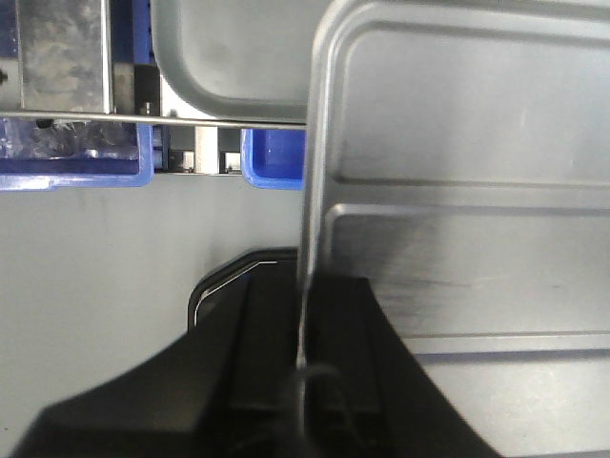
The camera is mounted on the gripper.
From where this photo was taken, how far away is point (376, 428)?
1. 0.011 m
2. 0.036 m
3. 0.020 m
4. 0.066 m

4.

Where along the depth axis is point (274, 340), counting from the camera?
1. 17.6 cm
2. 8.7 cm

2.

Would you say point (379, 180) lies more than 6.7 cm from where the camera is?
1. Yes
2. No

1.

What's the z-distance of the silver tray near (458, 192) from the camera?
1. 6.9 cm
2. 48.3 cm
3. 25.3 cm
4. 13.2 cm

4.

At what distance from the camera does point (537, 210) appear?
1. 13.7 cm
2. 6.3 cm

1.

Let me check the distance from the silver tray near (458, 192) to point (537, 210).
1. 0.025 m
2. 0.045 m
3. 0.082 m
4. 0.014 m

1.

